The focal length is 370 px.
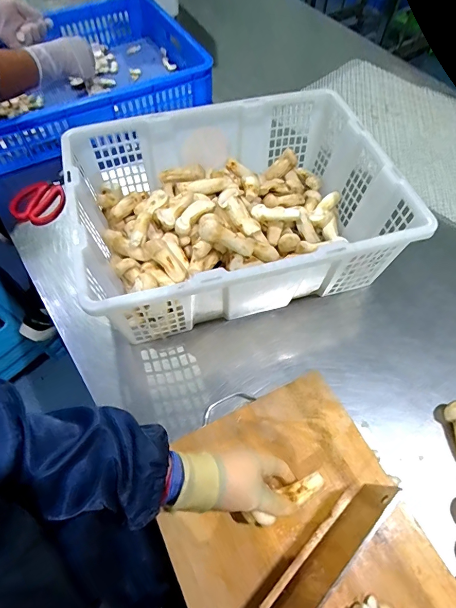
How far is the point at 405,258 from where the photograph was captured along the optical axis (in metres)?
0.665

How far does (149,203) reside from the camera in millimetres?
600

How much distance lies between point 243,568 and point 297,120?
688mm

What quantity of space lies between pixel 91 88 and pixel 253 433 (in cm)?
83.5

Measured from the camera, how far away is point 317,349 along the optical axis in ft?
1.904

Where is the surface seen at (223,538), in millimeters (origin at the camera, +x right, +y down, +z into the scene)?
(-5, 272, 433)

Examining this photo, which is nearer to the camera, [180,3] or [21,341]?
[180,3]

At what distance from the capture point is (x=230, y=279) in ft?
1.474

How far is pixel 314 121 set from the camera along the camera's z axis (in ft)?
2.228

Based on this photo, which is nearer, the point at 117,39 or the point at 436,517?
the point at 436,517

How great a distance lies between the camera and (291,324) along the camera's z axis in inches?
23.57

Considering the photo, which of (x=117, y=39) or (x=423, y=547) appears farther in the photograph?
(x=117, y=39)

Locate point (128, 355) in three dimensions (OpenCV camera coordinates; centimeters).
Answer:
(-15.4, 7.9, 57.6)

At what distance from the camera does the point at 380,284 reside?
0.637 meters

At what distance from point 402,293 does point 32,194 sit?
0.717 m

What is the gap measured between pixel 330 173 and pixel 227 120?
8.35 inches

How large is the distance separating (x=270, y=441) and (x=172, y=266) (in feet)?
0.937

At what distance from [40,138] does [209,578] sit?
31.76 inches

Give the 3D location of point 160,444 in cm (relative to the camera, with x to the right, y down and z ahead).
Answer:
(-6.4, 13.5, 35.7)

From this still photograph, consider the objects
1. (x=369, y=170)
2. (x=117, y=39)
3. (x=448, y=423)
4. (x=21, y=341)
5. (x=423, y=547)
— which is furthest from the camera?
(x=21, y=341)

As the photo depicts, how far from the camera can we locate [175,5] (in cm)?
105.5

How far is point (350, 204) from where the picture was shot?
0.658 meters

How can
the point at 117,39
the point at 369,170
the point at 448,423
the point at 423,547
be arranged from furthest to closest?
the point at 117,39
the point at 369,170
the point at 448,423
the point at 423,547
